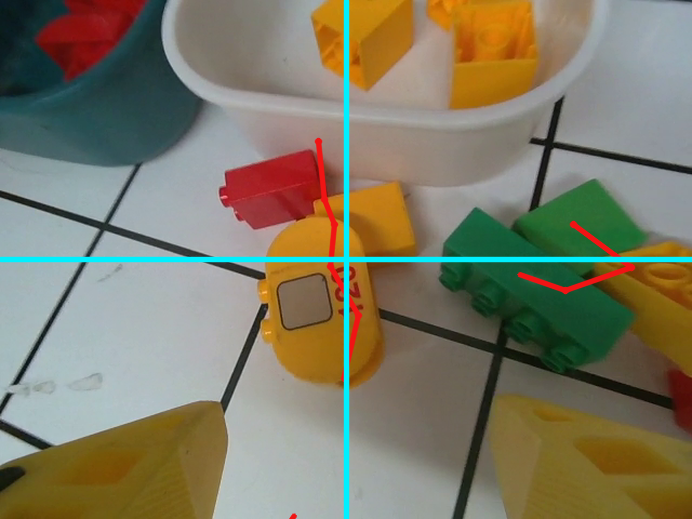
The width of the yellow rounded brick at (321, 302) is 0.04 metres.
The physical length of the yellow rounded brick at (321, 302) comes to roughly 0.06 metres.
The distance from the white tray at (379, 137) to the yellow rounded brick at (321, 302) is 0.06 metres.
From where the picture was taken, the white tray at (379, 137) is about 0.15 metres away.
